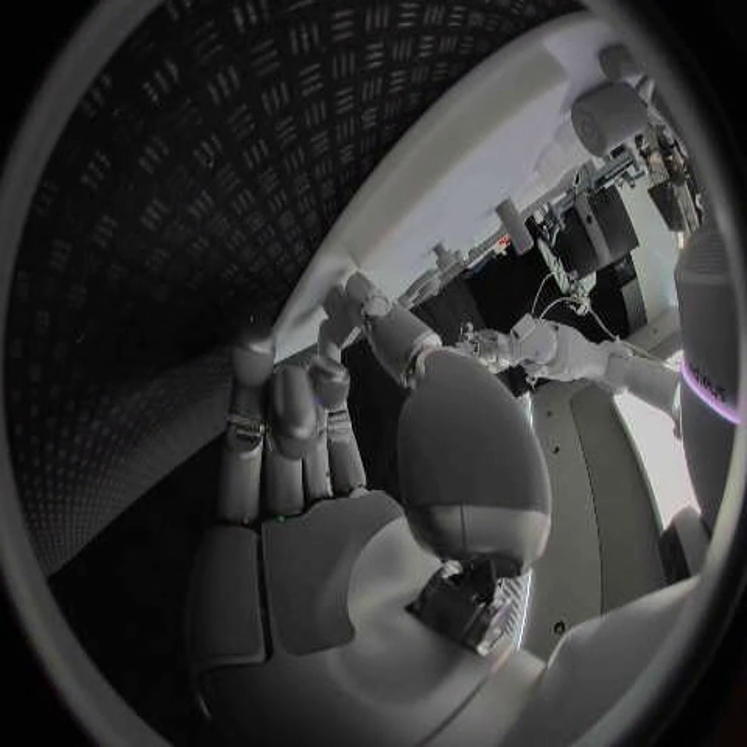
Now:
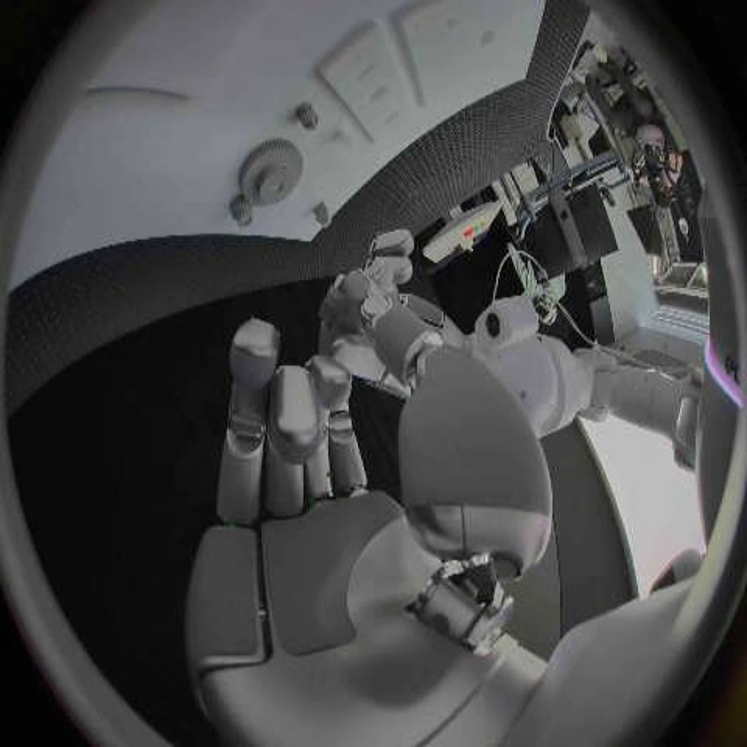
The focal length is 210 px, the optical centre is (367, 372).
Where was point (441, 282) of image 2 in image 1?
[477, 284]
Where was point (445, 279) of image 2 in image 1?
[481, 280]
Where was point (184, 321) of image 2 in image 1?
hidden
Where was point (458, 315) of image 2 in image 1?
[495, 314]
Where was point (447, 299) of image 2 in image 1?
[484, 300]
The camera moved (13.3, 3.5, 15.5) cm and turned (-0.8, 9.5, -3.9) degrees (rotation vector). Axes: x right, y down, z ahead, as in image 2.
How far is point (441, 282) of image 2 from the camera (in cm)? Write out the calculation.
Match in image 1: (477, 284)
Lens distortion: too large to triangulate
Depth ~ 234.2 cm
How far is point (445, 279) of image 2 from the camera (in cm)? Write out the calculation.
Match in image 1: (481, 280)
Lens distortion: too large to triangulate
Depth ~ 232.5 cm
